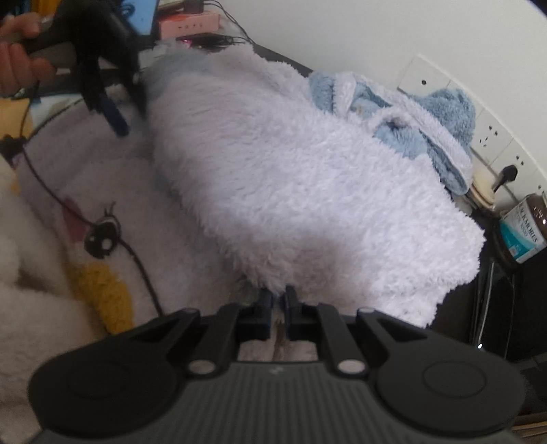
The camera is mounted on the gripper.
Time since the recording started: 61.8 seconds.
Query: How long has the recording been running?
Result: 61.8 seconds
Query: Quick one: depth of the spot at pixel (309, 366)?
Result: 0.057 m
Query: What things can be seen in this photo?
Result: There is a pale fuzzy cloth, a bluish-grey fuzzy bundle, a black gripper, a dark cable, a yellow patch on pale fabric, part of a hand and a printed container at the right edge.
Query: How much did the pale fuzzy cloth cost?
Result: I can't tell the cloth's price from the photo.
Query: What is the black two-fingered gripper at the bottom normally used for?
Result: It is normally used for grasping and holding objects.
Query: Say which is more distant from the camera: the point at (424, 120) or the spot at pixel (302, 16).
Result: The spot at pixel (302, 16)
